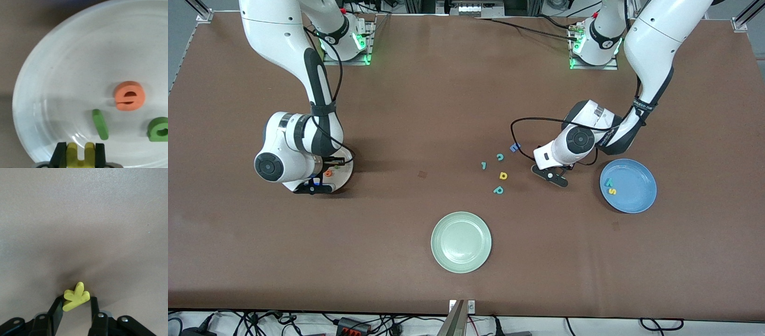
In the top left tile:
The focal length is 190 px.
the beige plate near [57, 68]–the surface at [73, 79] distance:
1.7 centimeters.
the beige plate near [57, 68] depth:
15.5 centimeters.
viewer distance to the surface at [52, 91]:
16.7 centimeters.
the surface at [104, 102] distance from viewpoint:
17.2 centimeters.
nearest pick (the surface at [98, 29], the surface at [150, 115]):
The surface at [98, 29].
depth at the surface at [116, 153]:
20.1 centimeters.
